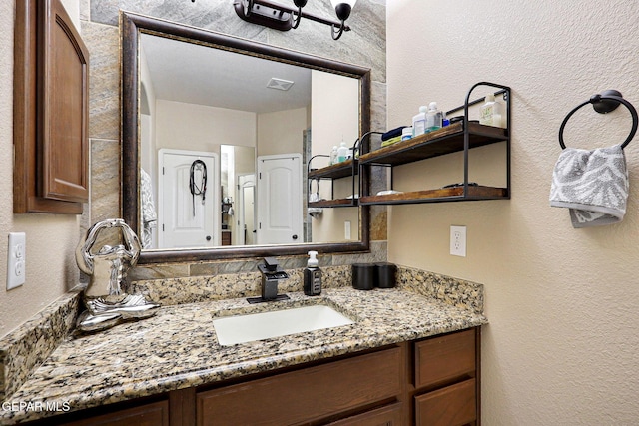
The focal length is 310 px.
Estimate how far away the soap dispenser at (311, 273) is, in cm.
142.0
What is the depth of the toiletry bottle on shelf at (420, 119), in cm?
119.1
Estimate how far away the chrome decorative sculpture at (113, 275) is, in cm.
106.3
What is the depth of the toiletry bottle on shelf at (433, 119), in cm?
115.3
